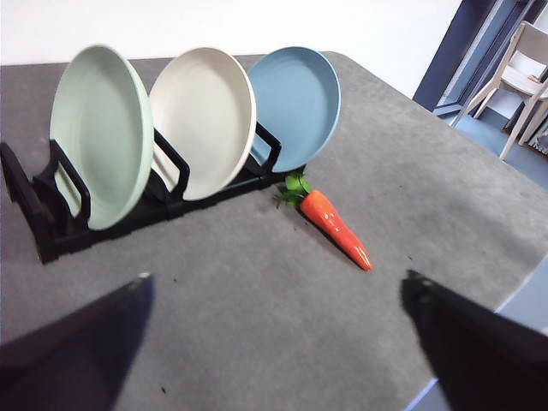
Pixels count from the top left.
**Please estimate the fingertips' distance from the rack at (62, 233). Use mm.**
381 mm away.

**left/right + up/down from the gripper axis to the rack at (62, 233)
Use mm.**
In the gripper's own frame, pointing the fingers straight at the rack at (62, 233) calls for a shift of 239 mm to the left and 106 mm down.

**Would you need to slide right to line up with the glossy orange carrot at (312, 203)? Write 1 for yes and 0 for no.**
1

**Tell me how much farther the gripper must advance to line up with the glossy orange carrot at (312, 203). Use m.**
0.413 m from the fingertips.

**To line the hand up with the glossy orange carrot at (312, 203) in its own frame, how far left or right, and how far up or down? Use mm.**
Go 47 mm to the right and 121 mm down.

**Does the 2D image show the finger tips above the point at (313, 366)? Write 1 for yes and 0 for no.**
1.

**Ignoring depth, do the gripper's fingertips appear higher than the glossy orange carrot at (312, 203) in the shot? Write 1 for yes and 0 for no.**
0.

